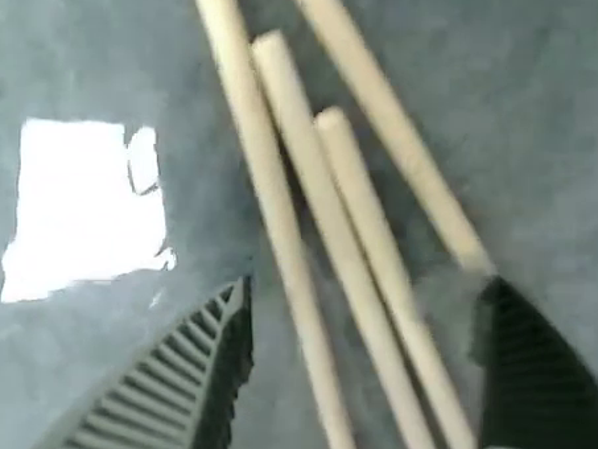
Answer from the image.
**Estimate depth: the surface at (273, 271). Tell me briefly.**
In camera coordinates, the surface at (273, 271) has a depth of 122 mm.

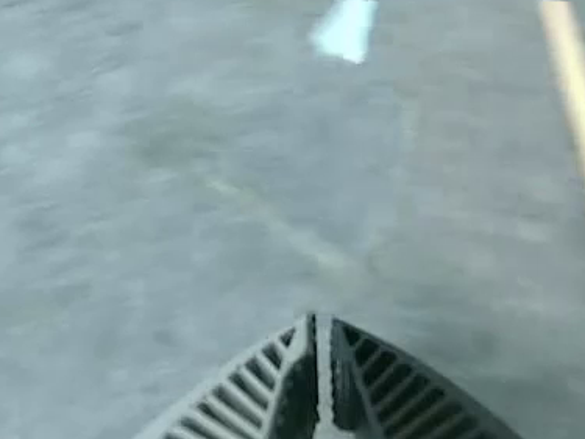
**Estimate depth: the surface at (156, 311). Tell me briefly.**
In camera coordinates, the surface at (156, 311) has a depth of 165 mm.

